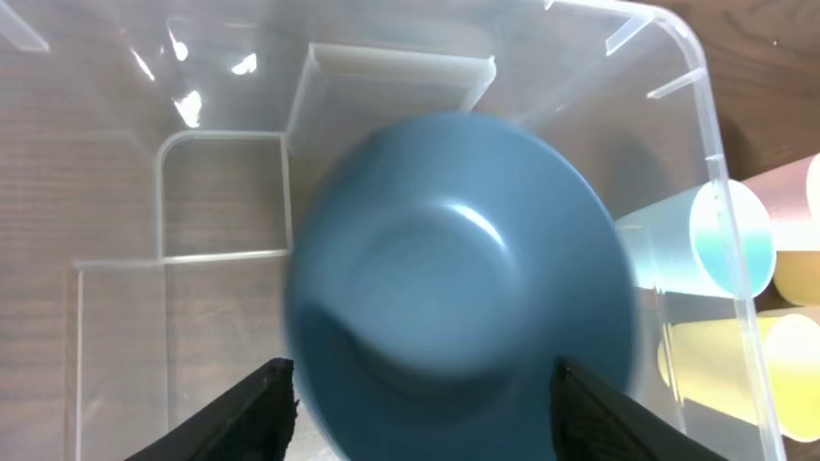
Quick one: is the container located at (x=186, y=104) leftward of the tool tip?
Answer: Yes.
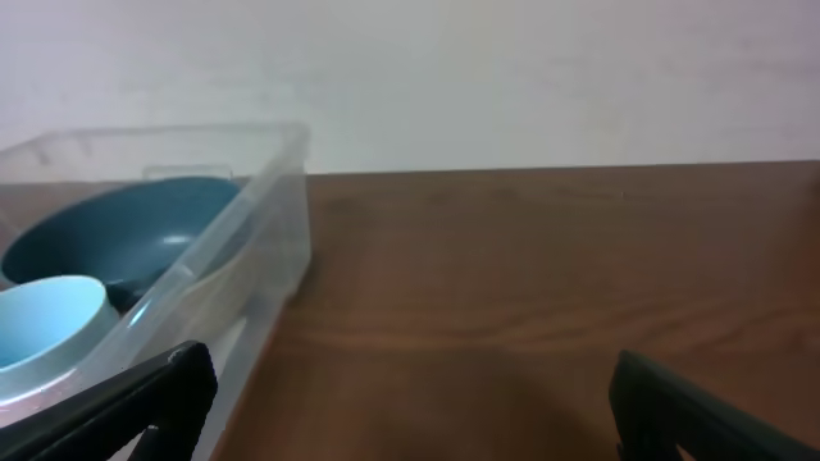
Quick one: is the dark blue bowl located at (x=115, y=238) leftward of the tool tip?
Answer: Yes.
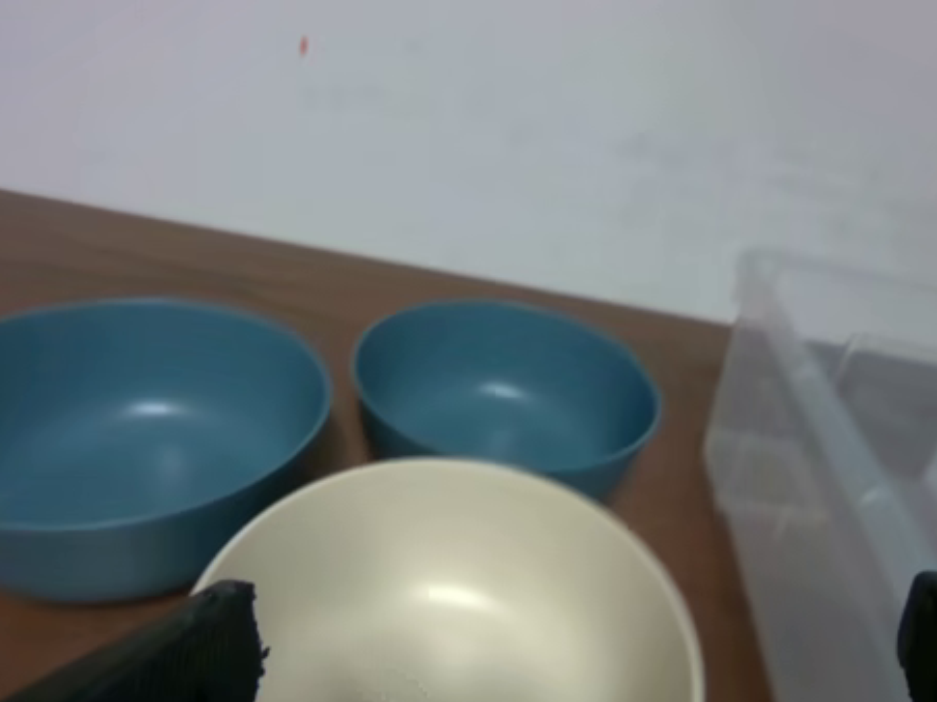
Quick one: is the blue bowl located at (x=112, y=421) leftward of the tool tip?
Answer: Yes.
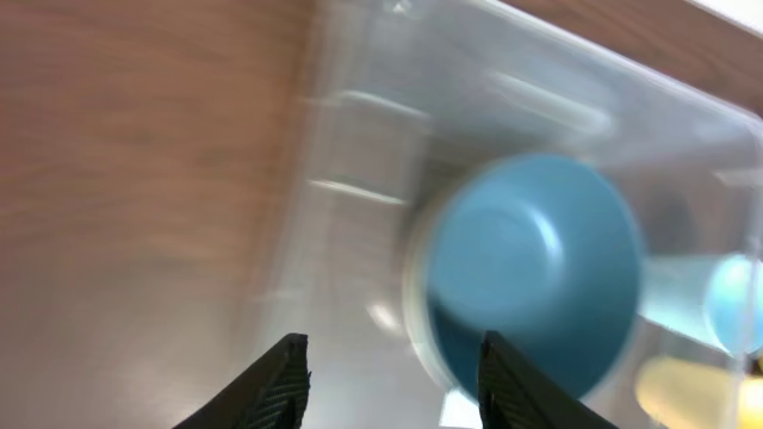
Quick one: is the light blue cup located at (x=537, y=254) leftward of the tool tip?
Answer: No.
